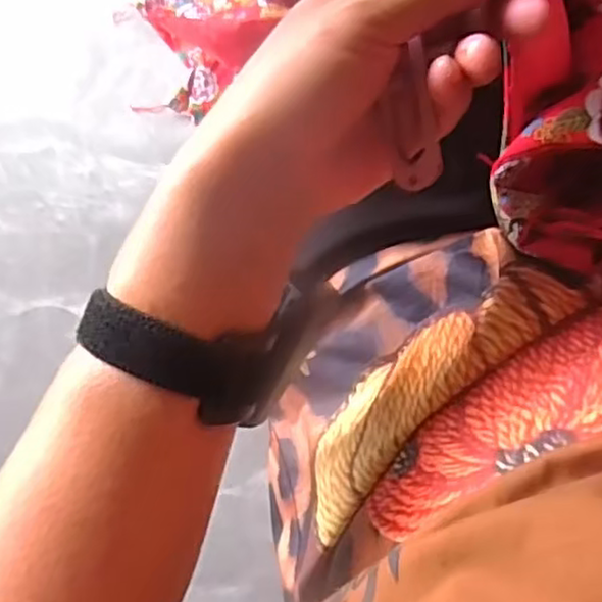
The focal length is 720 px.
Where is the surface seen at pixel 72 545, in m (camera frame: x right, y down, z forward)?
(-0.074, 0.080, 0.247)

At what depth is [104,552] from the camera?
0.251 m

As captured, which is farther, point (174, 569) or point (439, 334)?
point (439, 334)

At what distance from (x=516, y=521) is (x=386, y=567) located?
0.046 m

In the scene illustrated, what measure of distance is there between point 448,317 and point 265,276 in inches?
4.21

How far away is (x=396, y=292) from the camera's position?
35.2 centimetres

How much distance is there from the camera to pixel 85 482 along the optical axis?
0.813 feet

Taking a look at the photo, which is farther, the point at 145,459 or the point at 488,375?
the point at 488,375

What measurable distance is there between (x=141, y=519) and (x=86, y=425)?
39mm

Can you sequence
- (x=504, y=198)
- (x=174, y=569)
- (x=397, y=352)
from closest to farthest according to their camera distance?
(x=174, y=569) < (x=504, y=198) < (x=397, y=352)

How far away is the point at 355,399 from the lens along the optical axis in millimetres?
367

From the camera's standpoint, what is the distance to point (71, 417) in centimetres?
25.1

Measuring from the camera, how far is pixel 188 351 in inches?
9.80

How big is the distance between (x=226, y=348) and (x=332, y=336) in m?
0.121

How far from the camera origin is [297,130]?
242mm

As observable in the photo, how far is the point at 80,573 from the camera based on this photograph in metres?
0.248

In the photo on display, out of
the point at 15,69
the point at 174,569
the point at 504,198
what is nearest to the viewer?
the point at 174,569

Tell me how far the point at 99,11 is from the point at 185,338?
89.0 centimetres

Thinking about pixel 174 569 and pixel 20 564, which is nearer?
pixel 20 564

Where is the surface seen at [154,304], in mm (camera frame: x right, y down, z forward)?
(-49, 1, 250)

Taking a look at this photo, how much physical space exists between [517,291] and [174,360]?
14.2 cm

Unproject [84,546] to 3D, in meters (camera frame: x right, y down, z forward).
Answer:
(-0.071, 0.080, 0.248)

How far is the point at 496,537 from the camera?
0.210 meters
